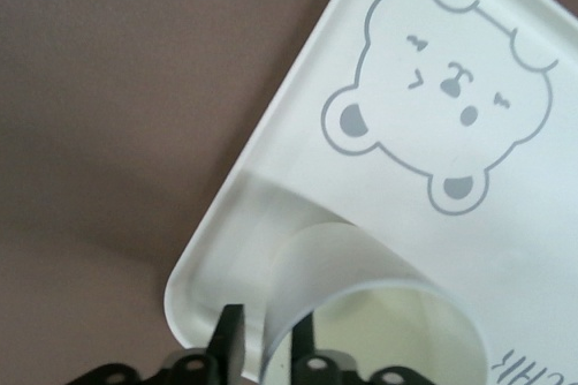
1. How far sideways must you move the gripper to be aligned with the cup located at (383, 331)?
right 51 millimetres
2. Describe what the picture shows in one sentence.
A black gripper is at the rim of a white cup on a white tray printed with a grey cartoon bear face, set on a brown surface.
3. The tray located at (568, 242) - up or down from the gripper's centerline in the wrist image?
up
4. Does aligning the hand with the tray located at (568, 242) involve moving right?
yes
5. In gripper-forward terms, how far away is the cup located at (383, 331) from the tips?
37 millimetres
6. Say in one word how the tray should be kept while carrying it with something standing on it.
Level
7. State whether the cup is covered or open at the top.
The cup is open at the top.
